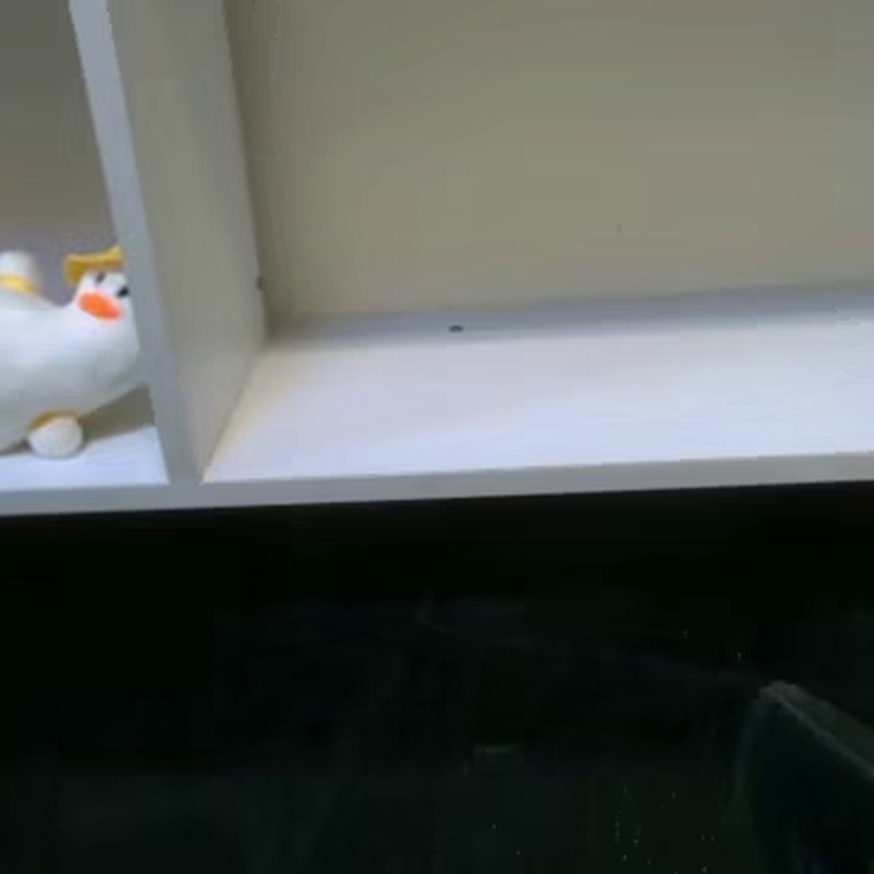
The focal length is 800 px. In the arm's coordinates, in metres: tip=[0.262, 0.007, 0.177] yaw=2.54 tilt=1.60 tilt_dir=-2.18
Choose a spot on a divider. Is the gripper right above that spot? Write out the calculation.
Divider: pixel (171, 222)
Where the gripper would land: below the picture
Offset right in the picture ~ -0.077 m
Offset up in the picture ~ 0.234 m
Picture right, in the arm's axes = (cos(yaw), sin(yaw)) = (cos(2.54), sin(2.54)) = (-0.824, 0.566)
Picture up, in the arm's axes = (-sin(yaw), cos(yaw)) = (-0.566, -0.824)
Move = offset right * picture right + offset up * picture up = -0.077 * (-0.824, 0.566) + 0.234 * (-0.566, -0.824) = (-0.069, -0.236) m
Goal = tip + move = (0.262, 0.007) + (-0.069, -0.236) = (0.193, -0.229) m
Distance to move = sqrt((-0.069)**2 + (-0.236)**2) = 0.246 m
Lined up (within 0.02 m)? 0.246 >= 0.02, so no
